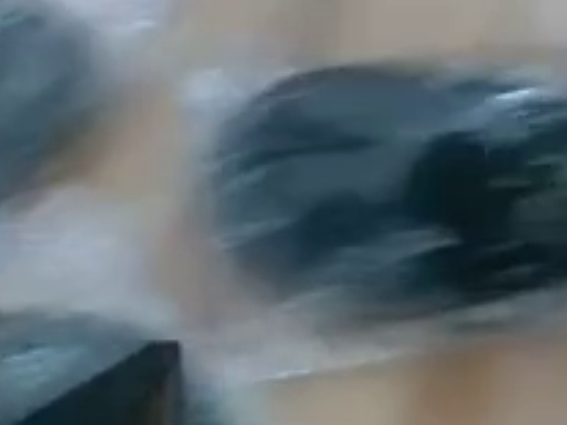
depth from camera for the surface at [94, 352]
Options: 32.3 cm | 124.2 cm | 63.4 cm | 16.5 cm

16.5 cm

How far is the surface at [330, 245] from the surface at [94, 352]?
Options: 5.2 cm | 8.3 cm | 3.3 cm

5.2 cm

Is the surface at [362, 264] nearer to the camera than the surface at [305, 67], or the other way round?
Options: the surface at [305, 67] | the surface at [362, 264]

the surface at [362, 264]

